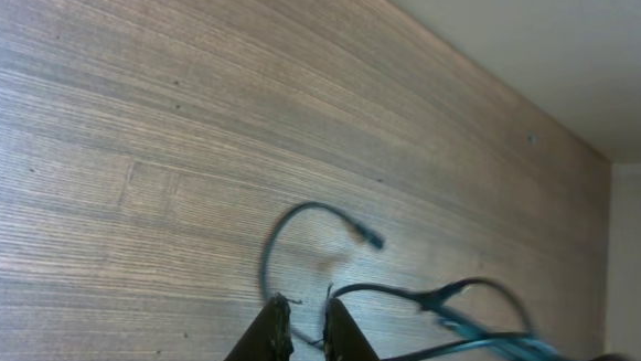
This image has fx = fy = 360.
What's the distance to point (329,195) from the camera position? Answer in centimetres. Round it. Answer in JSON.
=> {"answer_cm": 39}
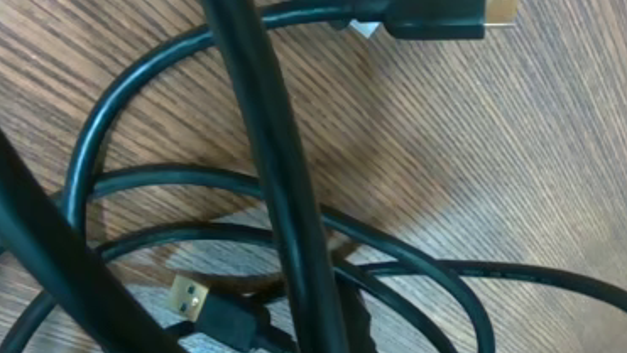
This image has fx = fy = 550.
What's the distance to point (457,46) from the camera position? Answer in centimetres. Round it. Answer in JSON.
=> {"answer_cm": 18}
